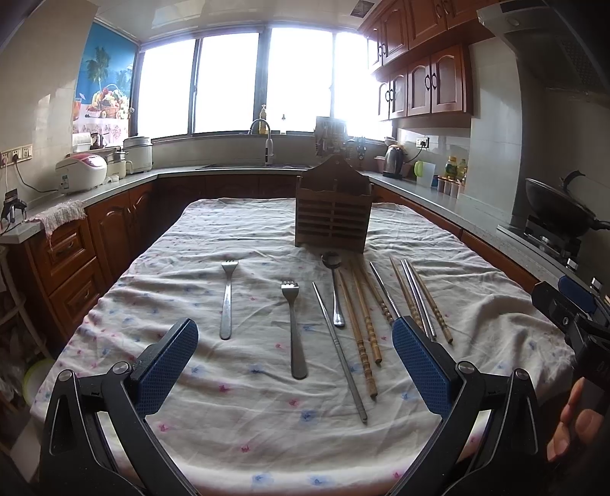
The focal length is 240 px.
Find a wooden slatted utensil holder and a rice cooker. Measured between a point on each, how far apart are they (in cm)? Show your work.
Wooden slatted utensil holder: pixel (333, 195), depth ≈ 42.6 cm
Rice cooker: pixel (138, 147), depth ≈ 140.8 cm
Difference in the image plane ≈ 145.4 cm
Depth difference = 140.8 − 42.6 = 98.2 cm
Straight-line distance = √(difference in the image plane² + depth difference²) = √(145.4² + 98.2²) = 175.5 cm
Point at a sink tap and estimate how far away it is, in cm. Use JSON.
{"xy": [270, 142], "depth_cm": 170.1}
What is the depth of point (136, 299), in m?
0.273
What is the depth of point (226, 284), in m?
0.334
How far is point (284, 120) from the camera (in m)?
1.851
